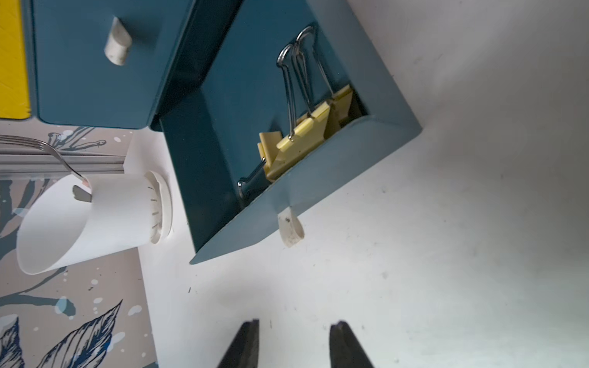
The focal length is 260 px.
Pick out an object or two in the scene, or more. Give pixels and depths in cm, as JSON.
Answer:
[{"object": "yellow binder clips", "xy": [304, 134], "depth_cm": 16.9}]

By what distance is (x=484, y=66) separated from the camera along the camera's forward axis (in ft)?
0.406

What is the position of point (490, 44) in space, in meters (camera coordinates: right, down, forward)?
(0.091, -0.060, 0.122)

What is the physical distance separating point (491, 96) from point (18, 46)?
0.251m

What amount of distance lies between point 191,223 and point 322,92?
0.148 metres

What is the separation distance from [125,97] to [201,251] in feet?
0.423

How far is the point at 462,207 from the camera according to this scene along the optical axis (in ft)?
0.434

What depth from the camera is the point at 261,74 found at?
227 mm

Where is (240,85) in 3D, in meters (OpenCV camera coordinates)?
(-0.052, -0.088, 0.249)

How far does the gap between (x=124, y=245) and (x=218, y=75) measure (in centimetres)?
28.5

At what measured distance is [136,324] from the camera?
0.573 m

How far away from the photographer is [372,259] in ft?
0.553

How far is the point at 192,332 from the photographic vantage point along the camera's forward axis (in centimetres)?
37.9

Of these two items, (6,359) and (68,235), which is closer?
(68,235)

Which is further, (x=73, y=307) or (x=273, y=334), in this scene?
(x=73, y=307)

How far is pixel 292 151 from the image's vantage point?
17.5 cm

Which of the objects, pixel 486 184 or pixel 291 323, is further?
pixel 291 323

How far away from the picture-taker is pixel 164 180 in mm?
429
